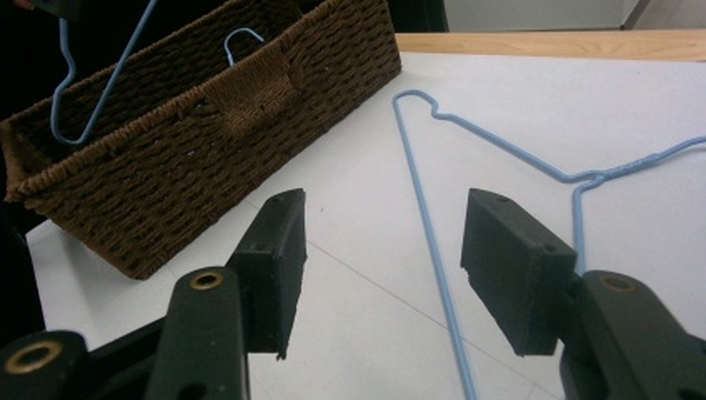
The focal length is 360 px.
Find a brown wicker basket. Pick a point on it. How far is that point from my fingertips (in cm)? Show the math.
Where the fingertips would meet: at (380, 220), depth: about 11.2 cm
Brown wicker basket: at (203, 124), depth: about 30.6 cm
Ahead = object depth - fingertip depth = 30.6 - 11.2 = 19.4 cm
Right of the fingertips: about -13.5 cm
Down from the fingertips: about -7.0 cm
Total distance = sqrt(ahead^2 + right^2 + down^2) = sqrt(19.4^2 + (-13.5)^2 + (-7.0)^2) = 24.6 cm
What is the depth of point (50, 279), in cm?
36.6
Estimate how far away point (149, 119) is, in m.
0.277
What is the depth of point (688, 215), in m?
0.202
